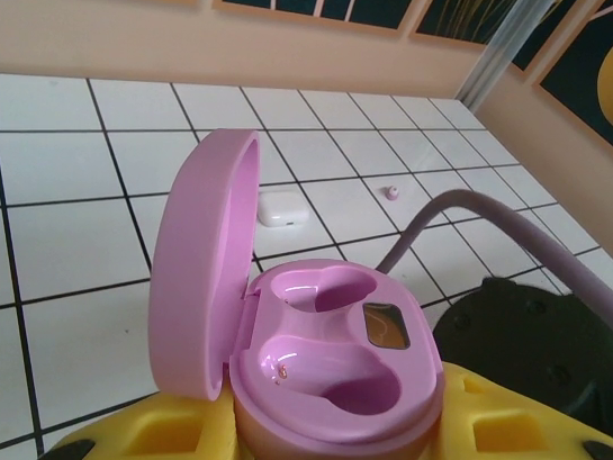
Input: how far between the open case seen at (336, 363) and the spot at pixel (432, 308)
Reply in plain English.
Output: approx 42.8 centimetres
Input: how far between the spot at pixel (333, 125) and the spot at pixel (137, 11)
Reply in plain English.
Output: approx 29.5 centimetres
Input: how far between the spot at pixel (214, 105) and the spot at pixel (210, 20)
Reply in plain English.
Output: approx 10.3 centimetres
Input: how far between the spot at pixel (413, 107) and the spot at pixel (423, 64)
Reply in plain English.
Output: approx 8.4 centimetres
Input: How far is the open case seen at (336, 363) from me, looking through this camera? Reply in plain English.
Output: About 8.4 centimetres.
